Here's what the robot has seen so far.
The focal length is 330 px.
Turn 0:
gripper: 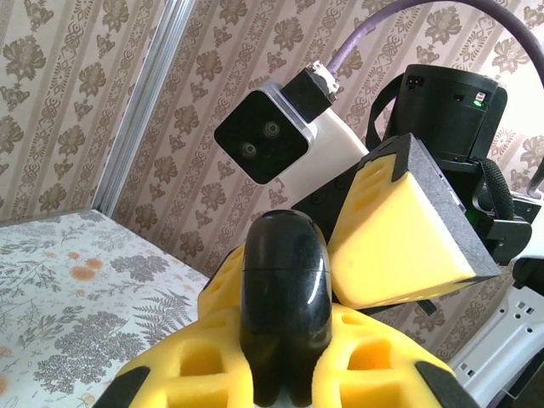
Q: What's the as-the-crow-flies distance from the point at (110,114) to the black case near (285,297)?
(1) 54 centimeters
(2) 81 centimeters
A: 2
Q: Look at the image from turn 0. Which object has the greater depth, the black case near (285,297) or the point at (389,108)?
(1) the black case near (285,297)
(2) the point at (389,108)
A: 2
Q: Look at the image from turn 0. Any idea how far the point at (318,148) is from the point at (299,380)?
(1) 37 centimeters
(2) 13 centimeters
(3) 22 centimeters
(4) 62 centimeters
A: 2
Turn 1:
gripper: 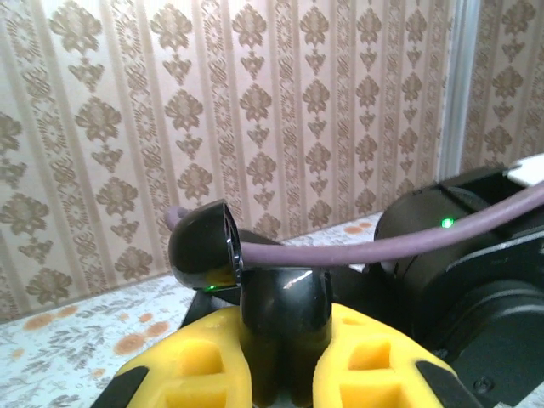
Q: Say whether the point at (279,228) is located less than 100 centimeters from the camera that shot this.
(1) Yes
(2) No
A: 1
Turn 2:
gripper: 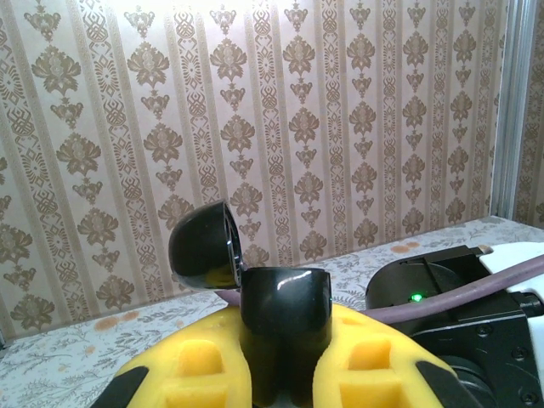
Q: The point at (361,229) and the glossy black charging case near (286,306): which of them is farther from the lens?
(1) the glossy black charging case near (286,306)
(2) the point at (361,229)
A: 2
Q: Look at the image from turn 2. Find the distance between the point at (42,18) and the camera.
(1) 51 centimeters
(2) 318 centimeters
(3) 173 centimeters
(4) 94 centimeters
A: 1
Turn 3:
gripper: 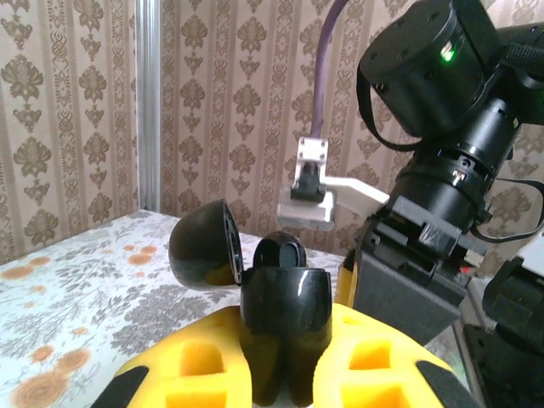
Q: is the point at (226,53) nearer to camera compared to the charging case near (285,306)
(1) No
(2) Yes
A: 1
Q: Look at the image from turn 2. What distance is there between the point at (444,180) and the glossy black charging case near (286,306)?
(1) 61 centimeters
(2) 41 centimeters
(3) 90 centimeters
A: 3
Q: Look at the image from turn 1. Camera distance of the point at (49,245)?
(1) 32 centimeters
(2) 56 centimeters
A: 2
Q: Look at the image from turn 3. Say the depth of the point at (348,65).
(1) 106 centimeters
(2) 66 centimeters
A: 2
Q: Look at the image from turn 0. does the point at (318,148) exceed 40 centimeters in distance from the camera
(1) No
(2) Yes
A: 1
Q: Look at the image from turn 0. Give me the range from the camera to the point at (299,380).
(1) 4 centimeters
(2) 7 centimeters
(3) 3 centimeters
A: 2
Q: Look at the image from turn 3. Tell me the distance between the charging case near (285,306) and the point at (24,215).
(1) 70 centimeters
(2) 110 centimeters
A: 1
